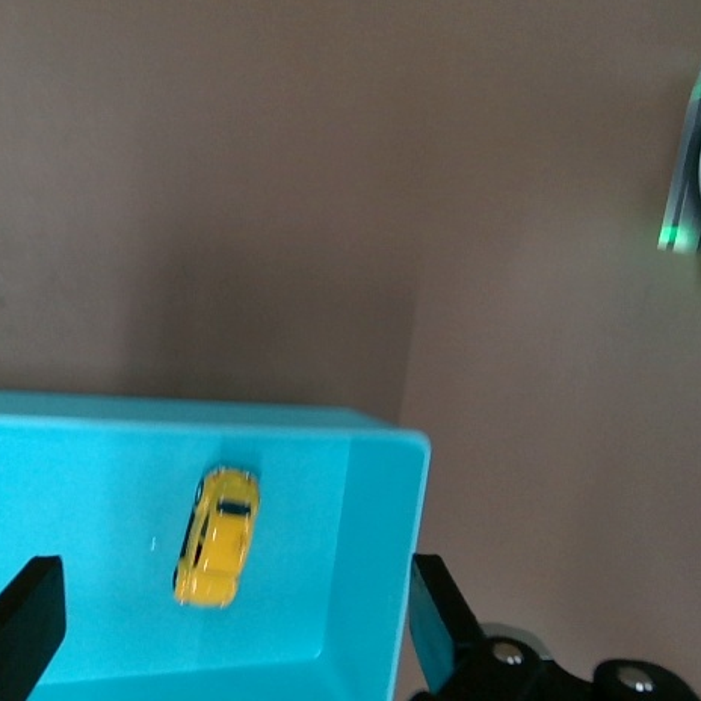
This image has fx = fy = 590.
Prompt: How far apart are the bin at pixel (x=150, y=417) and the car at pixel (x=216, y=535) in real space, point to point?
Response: 0.12 metres.

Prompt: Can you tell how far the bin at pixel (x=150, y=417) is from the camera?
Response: 0.34 metres.

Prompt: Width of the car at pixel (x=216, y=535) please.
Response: 0.05 metres.

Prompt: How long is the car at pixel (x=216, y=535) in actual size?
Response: 0.10 metres.

